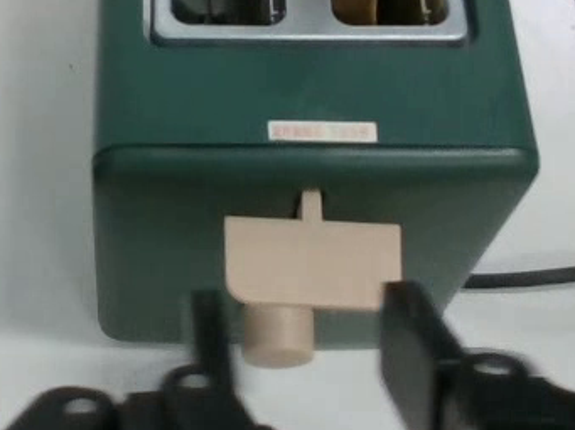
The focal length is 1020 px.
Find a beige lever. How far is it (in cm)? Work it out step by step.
Position in the image: (311, 260)
Edges: (232, 297), (400, 250)
Span in the image = √((400 - 232)² + (297 - 250)²) = 174 px
Actual span ≈ 4.9 cm
Distance = focal length × actual span / span in the image = 1020 × 4.9 / 174 = 28.7 cm
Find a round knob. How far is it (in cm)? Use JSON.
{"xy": [279, 331], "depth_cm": 36.0}
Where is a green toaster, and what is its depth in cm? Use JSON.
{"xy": [304, 105], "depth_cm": 28.6}
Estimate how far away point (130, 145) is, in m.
0.282
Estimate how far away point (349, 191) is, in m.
0.289
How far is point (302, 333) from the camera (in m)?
0.364
